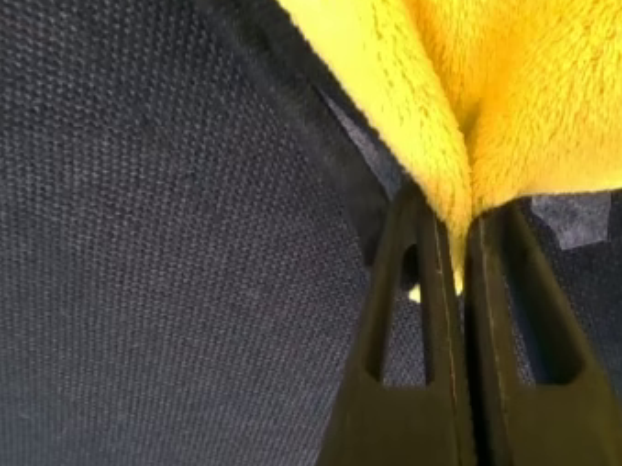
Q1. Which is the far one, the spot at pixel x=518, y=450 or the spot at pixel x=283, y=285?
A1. The spot at pixel x=283, y=285.

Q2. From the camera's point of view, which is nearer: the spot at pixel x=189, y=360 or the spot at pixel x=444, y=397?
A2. The spot at pixel x=444, y=397.

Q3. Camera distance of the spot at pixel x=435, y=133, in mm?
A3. About 93 mm.

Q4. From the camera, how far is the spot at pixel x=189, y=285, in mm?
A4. About 150 mm.

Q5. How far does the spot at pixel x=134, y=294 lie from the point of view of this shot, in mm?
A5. About 154 mm.

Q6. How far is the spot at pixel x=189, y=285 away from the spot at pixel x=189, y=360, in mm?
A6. About 28 mm.

